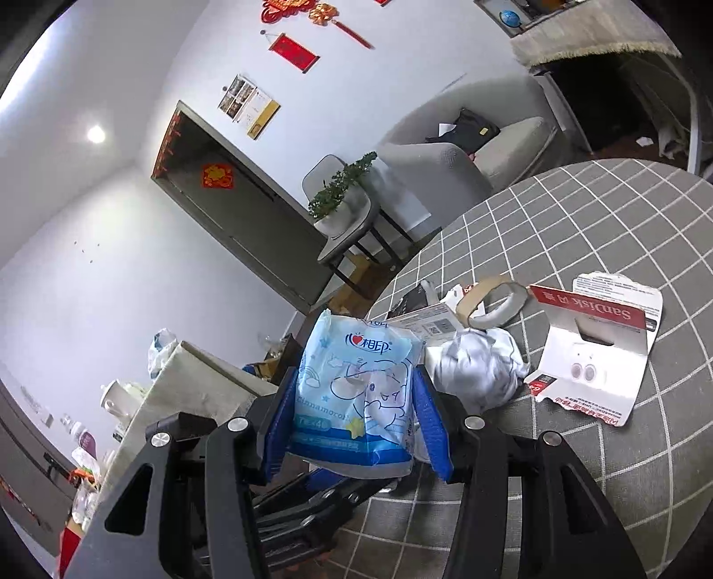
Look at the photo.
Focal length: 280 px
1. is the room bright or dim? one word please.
bright
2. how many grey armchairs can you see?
just one
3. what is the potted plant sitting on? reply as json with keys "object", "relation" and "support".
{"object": "potted plant", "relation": "on", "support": "grey chair"}
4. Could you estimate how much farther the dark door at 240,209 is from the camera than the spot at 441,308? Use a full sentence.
Relative to the camera, the dark door at 240,209 is deeper than the spot at 441,308 by 220.2 cm.
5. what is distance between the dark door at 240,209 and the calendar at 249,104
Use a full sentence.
The Euclidean distance from the dark door at 240,209 to the calendar at 249,104 measures 119.4 cm.
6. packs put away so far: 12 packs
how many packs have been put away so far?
12 packs so far
